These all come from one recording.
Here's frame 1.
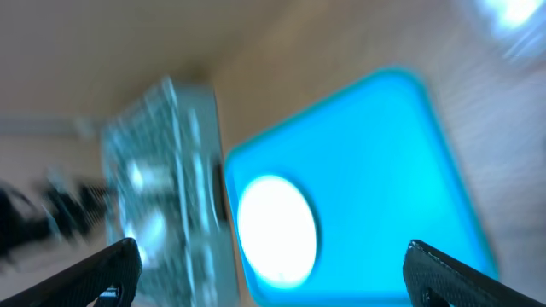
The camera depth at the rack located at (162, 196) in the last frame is 64.3 cm.
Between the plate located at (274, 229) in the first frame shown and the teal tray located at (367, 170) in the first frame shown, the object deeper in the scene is the plate.
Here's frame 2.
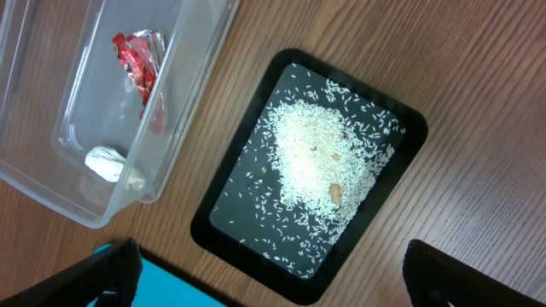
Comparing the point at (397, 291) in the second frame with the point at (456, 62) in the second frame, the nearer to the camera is the point at (456, 62) in the second frame.
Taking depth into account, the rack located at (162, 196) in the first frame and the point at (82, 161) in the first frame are 49.9 cm apart.
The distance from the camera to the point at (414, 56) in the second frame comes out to 31.6 cm.
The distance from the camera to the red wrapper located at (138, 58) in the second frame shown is 35.0 cm.
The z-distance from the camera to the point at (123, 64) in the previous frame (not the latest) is 61.4 cm.
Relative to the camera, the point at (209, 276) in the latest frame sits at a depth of 41.1 cm.
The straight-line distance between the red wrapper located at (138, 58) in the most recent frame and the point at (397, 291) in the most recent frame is 45.1 cm.
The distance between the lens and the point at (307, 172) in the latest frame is 35.6 cm.
